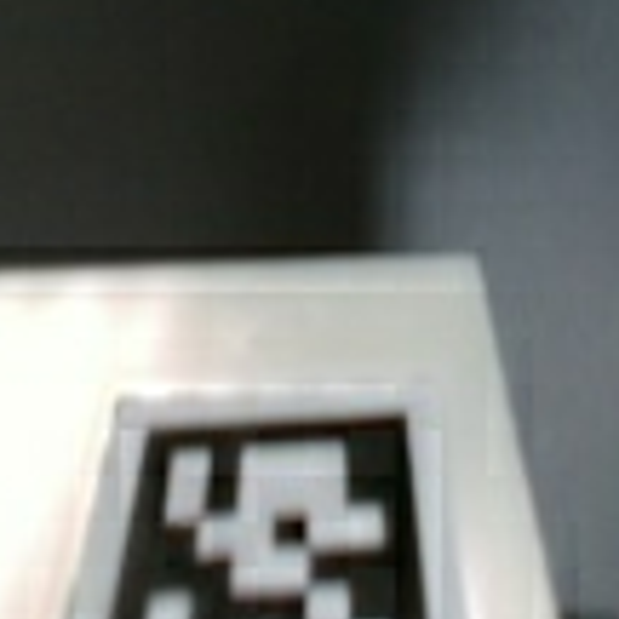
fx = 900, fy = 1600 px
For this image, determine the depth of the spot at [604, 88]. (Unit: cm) Estimated at 9.8 centimetres.
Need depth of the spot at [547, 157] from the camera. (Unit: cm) About 10.0 centimetres.
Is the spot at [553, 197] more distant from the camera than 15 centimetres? No
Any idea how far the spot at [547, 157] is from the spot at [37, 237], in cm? Just about 5.6 centimetres.
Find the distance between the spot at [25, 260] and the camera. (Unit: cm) I'd say 9.9 centimetres.
